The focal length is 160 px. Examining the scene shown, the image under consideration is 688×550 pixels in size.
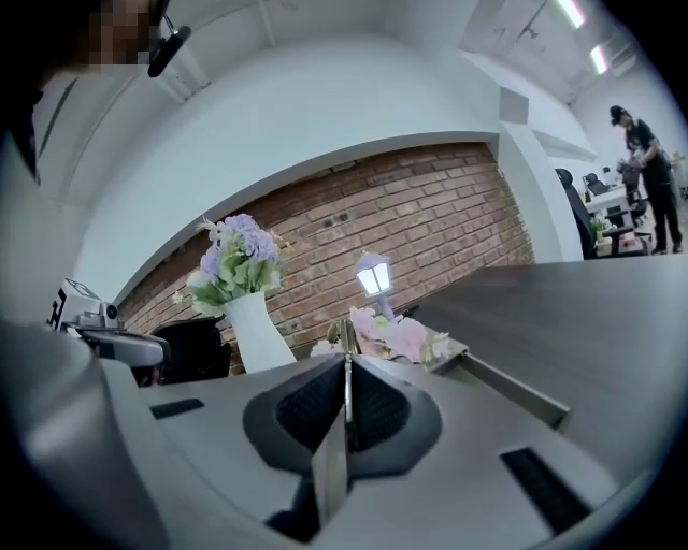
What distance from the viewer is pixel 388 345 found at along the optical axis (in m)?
0.19

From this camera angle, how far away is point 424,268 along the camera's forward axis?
65.9 cm

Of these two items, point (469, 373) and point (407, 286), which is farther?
point (407, 286)

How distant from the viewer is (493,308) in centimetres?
30.1

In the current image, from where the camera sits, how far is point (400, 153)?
671mm

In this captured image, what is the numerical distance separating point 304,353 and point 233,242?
1.659 feet

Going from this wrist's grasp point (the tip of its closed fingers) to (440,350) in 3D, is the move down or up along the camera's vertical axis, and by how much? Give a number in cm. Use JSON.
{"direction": "down", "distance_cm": 4.7}

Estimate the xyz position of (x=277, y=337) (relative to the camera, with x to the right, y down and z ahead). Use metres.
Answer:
(-0.116, 0.105, 0.253)

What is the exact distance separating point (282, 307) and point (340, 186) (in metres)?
0.59

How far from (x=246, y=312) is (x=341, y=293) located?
44.8 centimetres

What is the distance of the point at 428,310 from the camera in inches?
19.16

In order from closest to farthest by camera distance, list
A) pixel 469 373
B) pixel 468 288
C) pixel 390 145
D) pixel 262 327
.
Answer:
pixel 469 373 → pixel 262 327 → pixel 468 288 → pixel 390 145

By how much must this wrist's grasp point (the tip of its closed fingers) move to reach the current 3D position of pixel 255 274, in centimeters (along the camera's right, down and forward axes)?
(-12.4, -5.5, 10.8)

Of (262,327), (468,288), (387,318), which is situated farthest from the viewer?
(468,288)

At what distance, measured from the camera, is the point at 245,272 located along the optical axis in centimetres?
19.6

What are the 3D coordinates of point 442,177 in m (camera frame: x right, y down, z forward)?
(0.479, -0.492, 0.670)

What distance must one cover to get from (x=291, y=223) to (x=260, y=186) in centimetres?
20.2

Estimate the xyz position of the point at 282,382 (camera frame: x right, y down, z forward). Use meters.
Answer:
(-0.028, 0.047, 0.060)

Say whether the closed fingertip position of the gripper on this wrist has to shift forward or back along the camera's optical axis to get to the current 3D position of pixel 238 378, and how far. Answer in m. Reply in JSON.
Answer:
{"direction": "back", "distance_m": 0.050}

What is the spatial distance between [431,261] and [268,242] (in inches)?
26.11

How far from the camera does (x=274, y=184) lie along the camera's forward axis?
58.5 centimetres

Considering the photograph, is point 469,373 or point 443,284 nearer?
point 469,373

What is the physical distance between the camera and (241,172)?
0.53m

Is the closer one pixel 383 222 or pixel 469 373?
pixel 469 373

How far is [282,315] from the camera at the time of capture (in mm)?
654

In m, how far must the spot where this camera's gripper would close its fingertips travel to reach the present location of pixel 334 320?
0.56

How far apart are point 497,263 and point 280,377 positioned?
3.317ft
